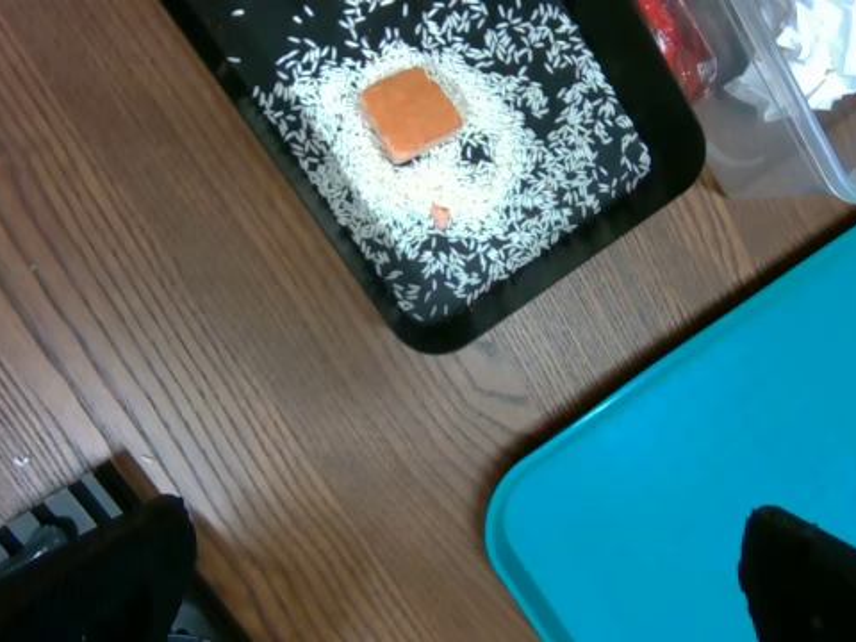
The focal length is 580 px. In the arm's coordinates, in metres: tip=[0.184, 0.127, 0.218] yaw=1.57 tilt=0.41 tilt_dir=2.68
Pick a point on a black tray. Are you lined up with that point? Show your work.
Black tray: at (619, 41)
Going straight down, the gripper lands at: (389, 345)
Error right in the image ≈ 0.118 m
Error up in the image ≈ 0.162 m
Image right, in the arm's axes = (cos(yaw), sin(yaw)) = (cos(1.57), sin(1.57)) = (0.001, 1.000)
Image up, in the arm's axes = (-sin(yaw), cos(yaw)) = (-1.000, 0.001)
Move = error right × image right + error up × image up = 0.118 × (0.001, 1.000) + 0.162 × (-1.000, 0.001) = (-0.162, 0.118) m
Target = tip + move = (0.184, 0.127) + (-0.162, 0.118) = (0.022, 0.245) m
Length of the move = √((-0.162)² + 0.118²) = 0.200 m
Lined up (within 0.02 m)? 0.200 ≥ 0.02, so no
